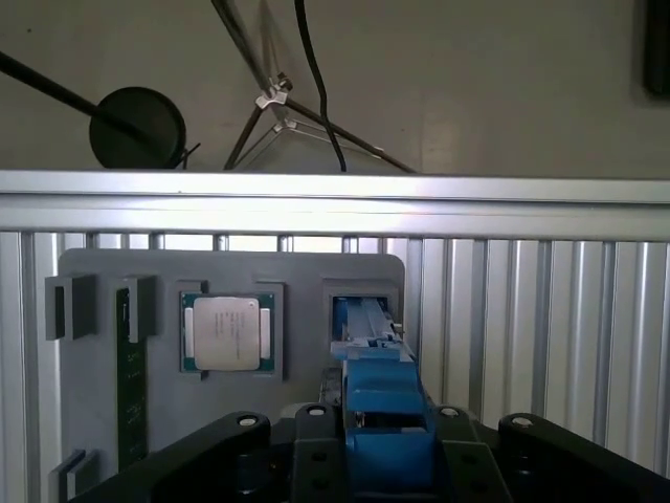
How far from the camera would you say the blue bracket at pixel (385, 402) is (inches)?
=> The distance from the camera to the blue bracket at pixel (385, 402) is 3.8 in.
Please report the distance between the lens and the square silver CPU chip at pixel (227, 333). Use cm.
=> Seen from the camera, the square silver CPU chip at pixel (227, 333) lies at a depth of 23.1 cm.
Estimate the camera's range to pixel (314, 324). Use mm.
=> In this image, the depth of pixel (314, 324) is roughly 244 mm.
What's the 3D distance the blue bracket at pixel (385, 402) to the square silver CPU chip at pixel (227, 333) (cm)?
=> Measured point to point, the blue bracket at pixel (385, 402) and the square silver CPU chip at pixel (227, 333) are 15.3 cm apart.
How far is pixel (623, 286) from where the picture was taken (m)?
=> Along the camera's viewing axis, pixel (623, 286) is 0.253 m out.
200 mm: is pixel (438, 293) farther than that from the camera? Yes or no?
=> Yes
